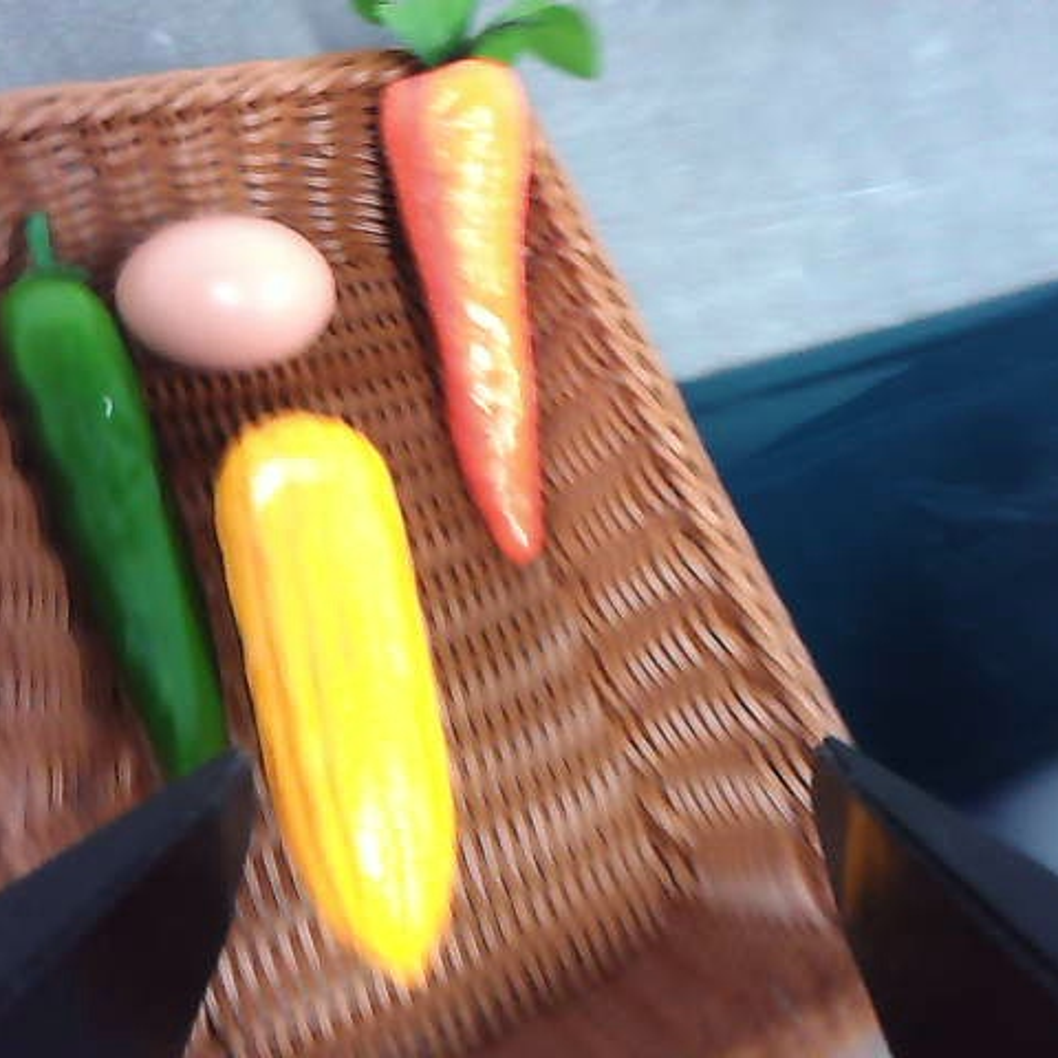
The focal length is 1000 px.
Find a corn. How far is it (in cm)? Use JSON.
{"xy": [338, 673], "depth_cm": 24.0}
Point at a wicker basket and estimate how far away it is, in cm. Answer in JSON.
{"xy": [675, 664], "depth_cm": 28.3}
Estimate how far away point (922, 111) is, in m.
0.451
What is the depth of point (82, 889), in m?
0.088
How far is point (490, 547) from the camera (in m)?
0.311
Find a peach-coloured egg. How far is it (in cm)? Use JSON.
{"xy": [228, 289], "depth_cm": 27.9}
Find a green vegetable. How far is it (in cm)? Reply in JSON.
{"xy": [113, 519], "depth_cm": 25.9}
